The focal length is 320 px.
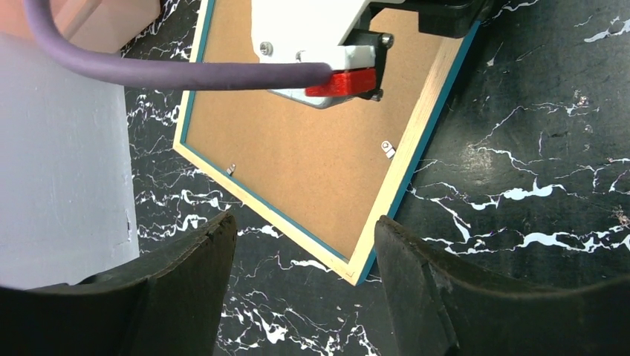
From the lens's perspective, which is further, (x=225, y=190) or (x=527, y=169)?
(x=225, y=190)

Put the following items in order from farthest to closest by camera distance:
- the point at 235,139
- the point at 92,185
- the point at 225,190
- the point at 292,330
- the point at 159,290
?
1. the point at 92,185
2. the point at 225,190
3. the point at 235,139
4. the point at 292,330
5. the point at 159,290

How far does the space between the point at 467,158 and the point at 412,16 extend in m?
0.122

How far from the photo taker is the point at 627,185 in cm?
19.3

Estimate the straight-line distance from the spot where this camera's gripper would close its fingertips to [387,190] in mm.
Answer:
142

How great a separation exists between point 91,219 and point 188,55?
34.9 centimetres

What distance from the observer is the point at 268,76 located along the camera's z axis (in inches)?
3.82

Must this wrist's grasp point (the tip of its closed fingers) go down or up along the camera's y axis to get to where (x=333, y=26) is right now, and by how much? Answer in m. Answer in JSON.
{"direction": "up", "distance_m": 0.071}

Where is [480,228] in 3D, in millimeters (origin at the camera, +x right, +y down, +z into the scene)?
(131, 36, 244)

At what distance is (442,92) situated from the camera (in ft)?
0.796

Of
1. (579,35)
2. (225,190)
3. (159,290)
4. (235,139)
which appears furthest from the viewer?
(225,190)

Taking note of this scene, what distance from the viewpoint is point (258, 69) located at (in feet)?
0.310

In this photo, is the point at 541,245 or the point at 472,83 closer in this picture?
the point at 541,245

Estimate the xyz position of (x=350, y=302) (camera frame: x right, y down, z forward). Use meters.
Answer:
(0.041, 0.122, 0.320)

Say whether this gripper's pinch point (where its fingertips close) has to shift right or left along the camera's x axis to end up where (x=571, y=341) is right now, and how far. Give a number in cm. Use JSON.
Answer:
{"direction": "right", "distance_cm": 3.8}

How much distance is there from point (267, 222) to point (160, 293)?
12.31 inches

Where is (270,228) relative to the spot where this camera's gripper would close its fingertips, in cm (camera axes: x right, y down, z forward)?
(-4.4, 3.9, 23.4)

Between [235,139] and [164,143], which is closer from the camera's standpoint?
[235,139]

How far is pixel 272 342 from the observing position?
391 mm

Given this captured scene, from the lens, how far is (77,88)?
57.0 cm

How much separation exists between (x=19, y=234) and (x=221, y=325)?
0.353 metres

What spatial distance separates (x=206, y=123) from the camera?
0.433 m

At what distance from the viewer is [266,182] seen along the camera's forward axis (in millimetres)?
371

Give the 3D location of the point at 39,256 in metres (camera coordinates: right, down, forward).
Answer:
(-0.436, 0.121, 0.512)

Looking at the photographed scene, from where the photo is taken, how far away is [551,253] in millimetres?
217

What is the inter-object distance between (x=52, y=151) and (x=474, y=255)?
64.1 centimetres
